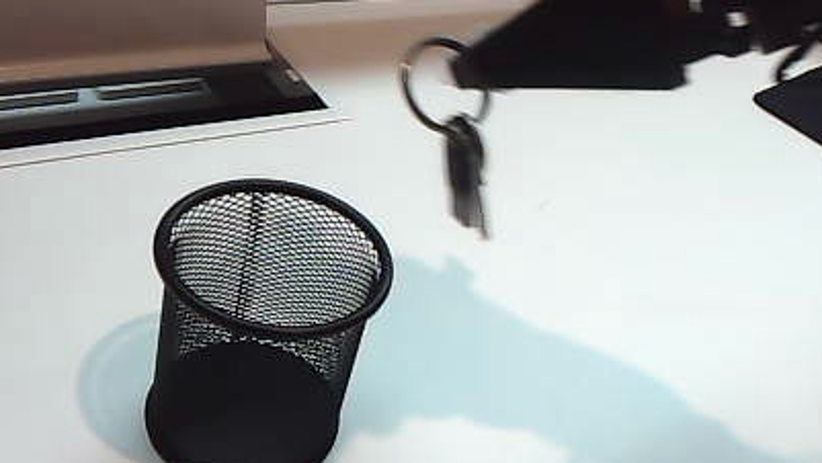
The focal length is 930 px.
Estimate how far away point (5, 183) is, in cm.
49.3
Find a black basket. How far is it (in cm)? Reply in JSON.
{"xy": [277, 275], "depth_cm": 40.8}
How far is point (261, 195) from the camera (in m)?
0.389
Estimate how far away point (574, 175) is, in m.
0.655
